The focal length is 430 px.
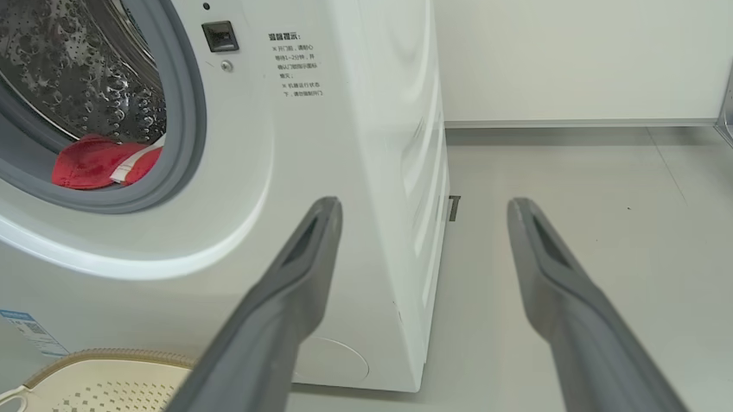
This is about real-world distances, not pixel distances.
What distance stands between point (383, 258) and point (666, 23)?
72.0 centimetres

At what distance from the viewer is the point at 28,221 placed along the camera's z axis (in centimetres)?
47.4

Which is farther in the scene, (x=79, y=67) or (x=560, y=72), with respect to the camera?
(x=560, y=72)

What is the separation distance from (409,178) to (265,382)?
38.6cm

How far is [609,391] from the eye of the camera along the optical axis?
0.060 m

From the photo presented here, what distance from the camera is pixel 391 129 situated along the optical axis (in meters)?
0.373

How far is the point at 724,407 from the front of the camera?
44.9 centimetres

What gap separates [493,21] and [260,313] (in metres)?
0.828

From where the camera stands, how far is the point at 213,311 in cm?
47.7

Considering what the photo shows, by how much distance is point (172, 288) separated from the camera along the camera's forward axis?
0.462 m

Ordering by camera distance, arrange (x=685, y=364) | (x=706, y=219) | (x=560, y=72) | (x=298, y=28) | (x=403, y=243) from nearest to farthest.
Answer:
(x=298, y=28), (x=403, y=243), (x=685, y=364), (x=706, y=219), (x=560, y=72)

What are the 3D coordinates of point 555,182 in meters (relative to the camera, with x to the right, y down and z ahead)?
(0.372, -0.044, 0.813)

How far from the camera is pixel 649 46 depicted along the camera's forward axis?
0.726 metres

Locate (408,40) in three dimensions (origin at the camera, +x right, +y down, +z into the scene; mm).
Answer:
(43, -173, 433)

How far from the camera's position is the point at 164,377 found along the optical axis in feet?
1.611

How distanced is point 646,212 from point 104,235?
0.795 m

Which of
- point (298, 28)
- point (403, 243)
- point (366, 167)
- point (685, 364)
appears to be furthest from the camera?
point (685, 364)

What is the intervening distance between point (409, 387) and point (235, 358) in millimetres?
482

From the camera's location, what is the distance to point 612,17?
2.332ft

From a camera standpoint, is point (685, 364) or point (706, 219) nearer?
point (685, 364)

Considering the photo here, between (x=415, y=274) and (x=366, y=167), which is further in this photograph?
(x=415, y=274)

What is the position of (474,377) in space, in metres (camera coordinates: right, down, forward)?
(0.134, 0.214, 0.538)

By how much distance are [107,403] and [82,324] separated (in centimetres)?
10.1
